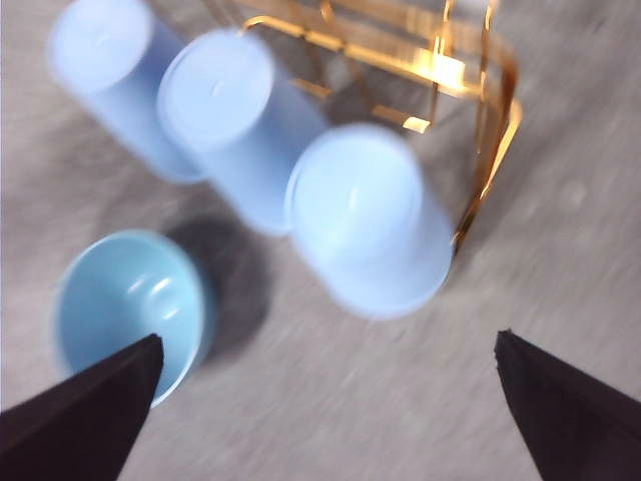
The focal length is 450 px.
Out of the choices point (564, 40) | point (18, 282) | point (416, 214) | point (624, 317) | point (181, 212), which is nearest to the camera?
point (416, 214)

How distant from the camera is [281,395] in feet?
1.087

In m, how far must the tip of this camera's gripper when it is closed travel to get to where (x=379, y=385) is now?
0.205

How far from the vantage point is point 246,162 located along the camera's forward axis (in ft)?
0.715

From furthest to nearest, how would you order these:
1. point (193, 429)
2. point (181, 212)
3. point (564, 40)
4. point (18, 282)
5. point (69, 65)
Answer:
point (18, 282)
point (181, 212)
point (193, 429)
point (564, 40)
point (69, 65)

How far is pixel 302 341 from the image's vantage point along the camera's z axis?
33.2cm

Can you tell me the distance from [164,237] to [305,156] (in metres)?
0.227

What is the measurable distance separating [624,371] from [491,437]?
9.0 cm

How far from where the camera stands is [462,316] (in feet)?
0.994

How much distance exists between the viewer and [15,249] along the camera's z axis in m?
0.418

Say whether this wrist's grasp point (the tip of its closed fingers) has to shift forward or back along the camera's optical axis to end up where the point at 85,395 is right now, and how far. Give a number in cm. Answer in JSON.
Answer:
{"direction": "back", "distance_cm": 3.4}

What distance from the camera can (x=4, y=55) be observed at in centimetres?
45.5

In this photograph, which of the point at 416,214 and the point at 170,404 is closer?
the point at 416,214

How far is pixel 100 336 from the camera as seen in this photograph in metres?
0.348

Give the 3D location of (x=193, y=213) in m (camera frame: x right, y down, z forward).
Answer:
(-0.111, -0.021, 0.371)

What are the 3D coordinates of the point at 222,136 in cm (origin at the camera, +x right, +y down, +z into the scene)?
(-4.7, -4.6, 20.2)

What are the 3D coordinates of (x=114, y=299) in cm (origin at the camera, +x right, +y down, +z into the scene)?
(-16.6, 4.7, 35.3)

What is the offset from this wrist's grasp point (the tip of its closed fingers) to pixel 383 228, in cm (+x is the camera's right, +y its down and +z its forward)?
(2.0, -3.4, 5.4)

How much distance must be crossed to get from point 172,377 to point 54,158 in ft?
0.790

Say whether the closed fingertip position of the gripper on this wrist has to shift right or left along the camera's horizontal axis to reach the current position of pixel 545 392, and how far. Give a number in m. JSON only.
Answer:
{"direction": "right", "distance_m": 0.046}

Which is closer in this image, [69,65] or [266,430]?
[69,65]

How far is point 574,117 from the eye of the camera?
297 mm

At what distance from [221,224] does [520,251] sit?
22.2cm

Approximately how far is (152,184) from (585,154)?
0.328 m

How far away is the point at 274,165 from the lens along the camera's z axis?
22.8cm

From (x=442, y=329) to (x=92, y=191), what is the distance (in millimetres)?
318

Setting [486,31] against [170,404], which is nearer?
[486,31]
